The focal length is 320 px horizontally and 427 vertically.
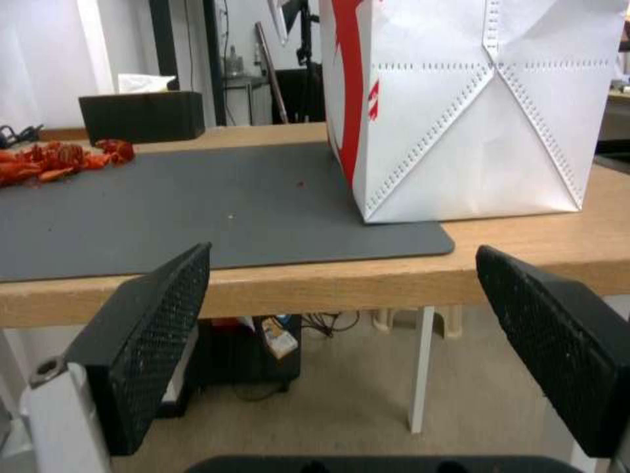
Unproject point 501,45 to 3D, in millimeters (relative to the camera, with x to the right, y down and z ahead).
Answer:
(140, -111, 241)

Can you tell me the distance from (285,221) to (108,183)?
0.291 metres

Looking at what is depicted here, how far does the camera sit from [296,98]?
2.857m

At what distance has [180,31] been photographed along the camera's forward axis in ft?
3.573

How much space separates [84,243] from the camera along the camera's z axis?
0.280 meters

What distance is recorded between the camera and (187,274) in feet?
0.327

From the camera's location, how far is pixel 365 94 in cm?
25.7

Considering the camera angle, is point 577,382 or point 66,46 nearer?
point 577,382

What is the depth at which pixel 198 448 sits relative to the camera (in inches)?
41.13

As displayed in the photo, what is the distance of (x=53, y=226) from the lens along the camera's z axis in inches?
12.43

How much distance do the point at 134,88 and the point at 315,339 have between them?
1.026m

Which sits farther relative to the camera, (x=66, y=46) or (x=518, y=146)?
(x=66, y=46)

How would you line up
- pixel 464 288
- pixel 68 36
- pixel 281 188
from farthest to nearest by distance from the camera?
1. pixel 68 36
2. pixel 281 188
3. pixel 464 288

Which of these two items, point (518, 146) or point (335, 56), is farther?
point (335, 56)

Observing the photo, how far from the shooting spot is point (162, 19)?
0.897m

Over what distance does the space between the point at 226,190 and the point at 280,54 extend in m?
2.679

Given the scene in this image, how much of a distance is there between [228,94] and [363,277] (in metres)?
1.776

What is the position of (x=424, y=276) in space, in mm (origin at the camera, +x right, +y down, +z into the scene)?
(74, 19, 220)

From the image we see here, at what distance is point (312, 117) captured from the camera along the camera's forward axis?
2334mm

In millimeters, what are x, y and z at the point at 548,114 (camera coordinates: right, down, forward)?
(186, -76, 256)

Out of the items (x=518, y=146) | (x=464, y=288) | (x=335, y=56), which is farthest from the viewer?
(x=335, y=56)

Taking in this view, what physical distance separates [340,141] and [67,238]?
27.1 centimetres

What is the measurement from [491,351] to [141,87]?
58.31 inches
